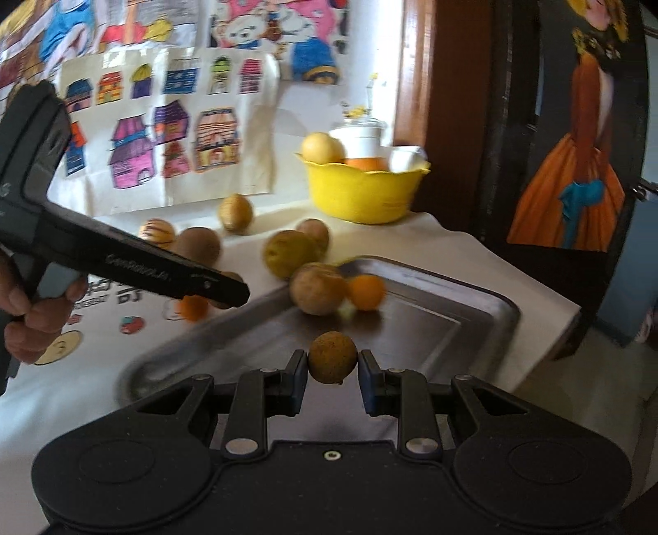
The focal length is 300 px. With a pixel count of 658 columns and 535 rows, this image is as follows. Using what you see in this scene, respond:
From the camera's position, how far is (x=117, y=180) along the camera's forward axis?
0.362 meters

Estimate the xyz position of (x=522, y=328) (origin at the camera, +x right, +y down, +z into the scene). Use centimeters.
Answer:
(19.5, 4.6, 26.9)

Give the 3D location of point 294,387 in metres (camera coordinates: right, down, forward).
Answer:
(-0.013, 0.035, 0.100)

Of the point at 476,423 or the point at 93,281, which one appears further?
the point at 93,281

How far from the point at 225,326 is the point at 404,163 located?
0.361 m

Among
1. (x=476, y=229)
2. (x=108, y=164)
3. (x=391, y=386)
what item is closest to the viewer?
(x=391, y=386)

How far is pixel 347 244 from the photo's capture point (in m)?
0.407

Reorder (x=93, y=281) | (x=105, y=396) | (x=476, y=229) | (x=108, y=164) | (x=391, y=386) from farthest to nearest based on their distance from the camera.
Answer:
(x=476, y=229) → (x=108, y=164) → (x=93, y=281) → (x=105, y=396) → (x=391, y=386)

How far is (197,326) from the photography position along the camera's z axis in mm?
246

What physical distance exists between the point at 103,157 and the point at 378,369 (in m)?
0.475

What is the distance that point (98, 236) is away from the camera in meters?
0.104

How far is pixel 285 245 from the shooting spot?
29.4 cm

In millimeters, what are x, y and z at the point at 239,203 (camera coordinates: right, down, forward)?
(-129, -111, 405)

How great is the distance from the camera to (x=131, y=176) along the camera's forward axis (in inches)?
14.71

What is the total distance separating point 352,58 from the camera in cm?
47.2

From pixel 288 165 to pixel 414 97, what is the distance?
261 mm

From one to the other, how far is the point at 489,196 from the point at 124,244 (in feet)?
2.366

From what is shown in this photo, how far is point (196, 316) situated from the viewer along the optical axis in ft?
0.810

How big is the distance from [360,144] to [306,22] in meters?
0.267

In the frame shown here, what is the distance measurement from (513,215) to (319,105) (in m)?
0.536

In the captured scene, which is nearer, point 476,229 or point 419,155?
point 419,155

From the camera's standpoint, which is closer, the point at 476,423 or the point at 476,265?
the point at 476,423

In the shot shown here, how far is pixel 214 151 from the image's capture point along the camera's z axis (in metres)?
0.432
